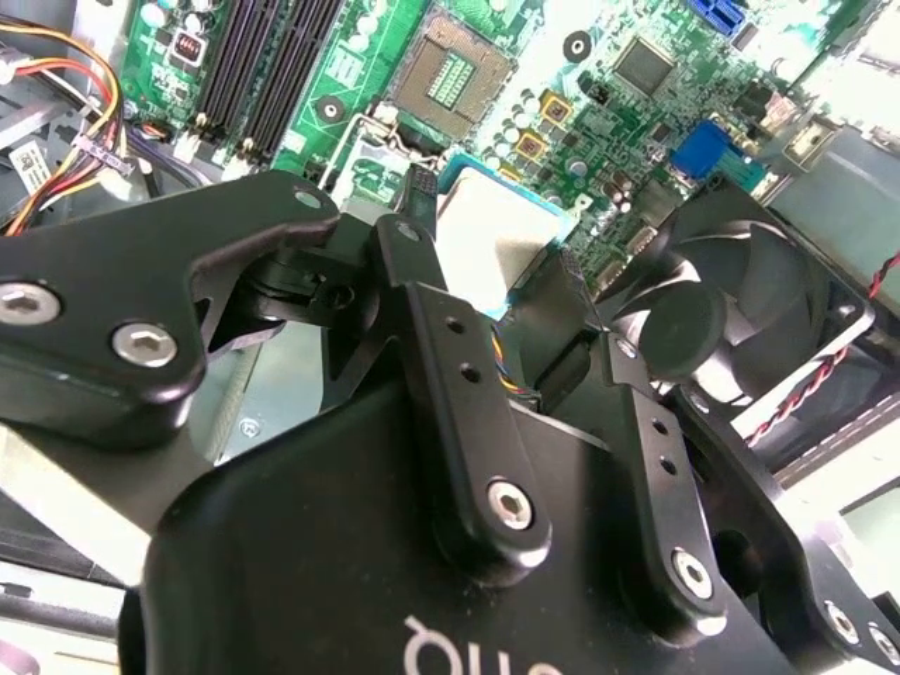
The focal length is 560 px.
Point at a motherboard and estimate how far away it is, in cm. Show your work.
Location: (601, 108)
Endpoints: (175, 144), (768, 144)
Size in pixels = 768 − 175 = 593 px
Physical size ≈ 24.5 cm
Depth = focal length × physical size / size in pixels = 560 × 24.5 / 593 = 23.1 cm
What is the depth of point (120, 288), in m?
0.07
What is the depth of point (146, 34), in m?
0.22
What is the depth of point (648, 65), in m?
0.23
